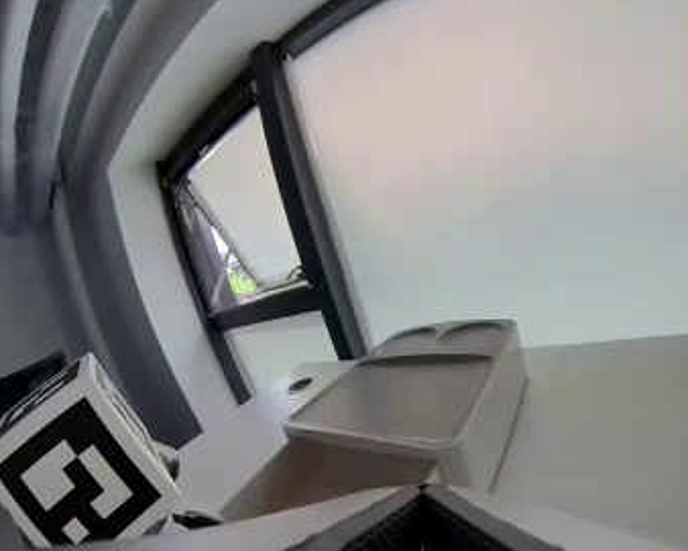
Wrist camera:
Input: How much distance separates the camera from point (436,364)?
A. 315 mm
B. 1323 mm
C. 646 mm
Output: A
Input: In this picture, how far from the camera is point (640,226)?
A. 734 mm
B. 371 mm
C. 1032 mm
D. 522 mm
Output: D
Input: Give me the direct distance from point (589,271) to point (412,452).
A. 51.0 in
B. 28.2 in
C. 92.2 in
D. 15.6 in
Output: B
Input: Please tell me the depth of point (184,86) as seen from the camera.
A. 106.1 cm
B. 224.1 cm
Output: A
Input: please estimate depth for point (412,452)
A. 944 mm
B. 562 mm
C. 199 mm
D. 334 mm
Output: C
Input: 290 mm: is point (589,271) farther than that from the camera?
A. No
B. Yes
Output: B
